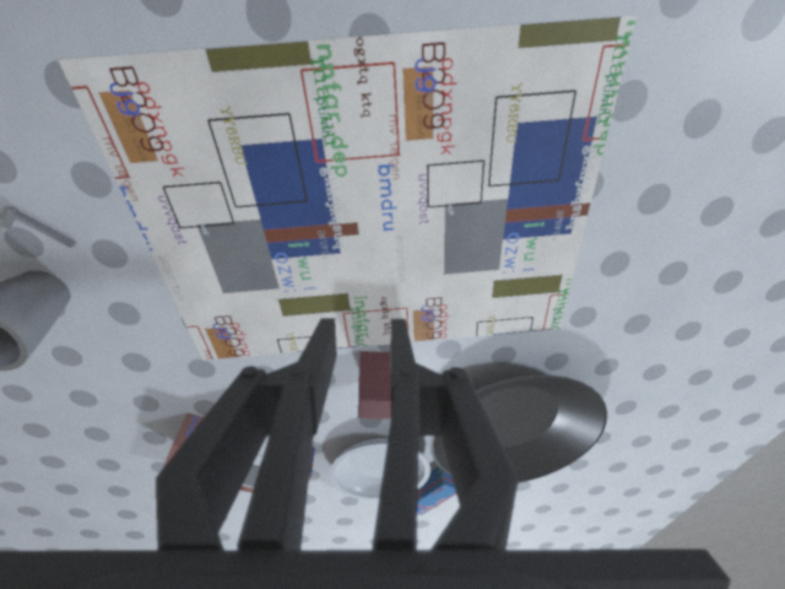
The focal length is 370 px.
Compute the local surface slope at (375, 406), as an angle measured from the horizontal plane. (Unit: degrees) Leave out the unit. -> 1
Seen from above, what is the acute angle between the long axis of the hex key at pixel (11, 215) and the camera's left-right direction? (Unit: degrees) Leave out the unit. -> 42
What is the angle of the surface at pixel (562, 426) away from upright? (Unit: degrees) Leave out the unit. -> 64
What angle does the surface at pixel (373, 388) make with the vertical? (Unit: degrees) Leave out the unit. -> 0
